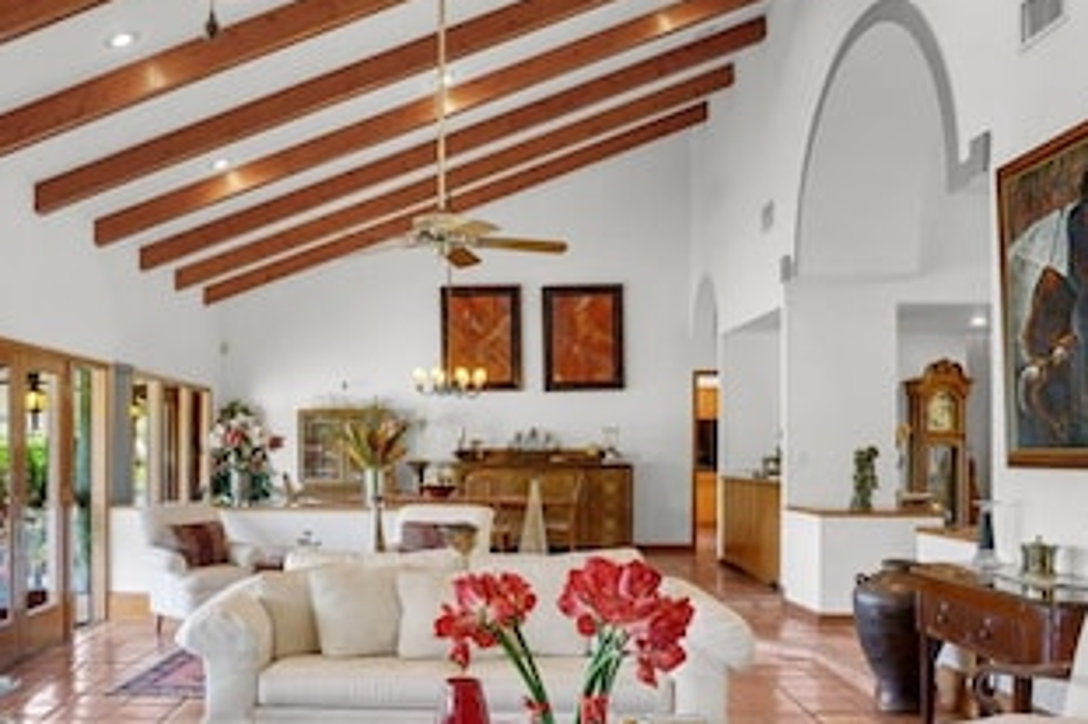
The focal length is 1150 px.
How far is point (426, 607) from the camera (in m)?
4.391
